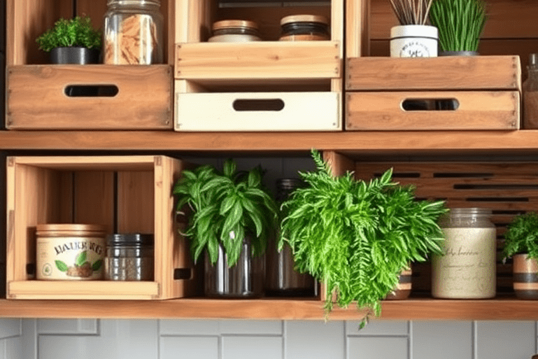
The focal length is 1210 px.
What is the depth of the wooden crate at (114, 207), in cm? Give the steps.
Endpoints: (6, 248), (187, 248)
Actual size ≈ 37.3 cm
Apparent size = 187 - 6 = 181 px
Depth = focal length * actual size / apparent size = 1210 * 37.3 / 181 = 249.4 cm
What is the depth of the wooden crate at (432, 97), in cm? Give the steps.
Endpoints: (346, 91), (520, 91)
Actual size ≈ 33.6 cm
Apparent size = 520 - 346 = 174 px
Depth = focal length * actual size / apparent size = 1210 * 33.6 / 174 = 233.7 cm
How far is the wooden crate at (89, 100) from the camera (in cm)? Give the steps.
Endpoints: (7, 96), (172, 96)
Actual size ≈ 33.0 cm
Apparent size = 172 - 7 = 165 px
Depth = focal length * actual size / apparent size = 1210 * 33.0 / 165 = 242.0 cm
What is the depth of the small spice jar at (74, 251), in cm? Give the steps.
Endpoints: (36, 251), (105, 251)
Actual size ≈ 14.1 cm
Apparent size = 105 - 36 = 69 px
Depth = focal length * actual size / apparent size = 1210 * 14.1 / 69 = 247.3 cm
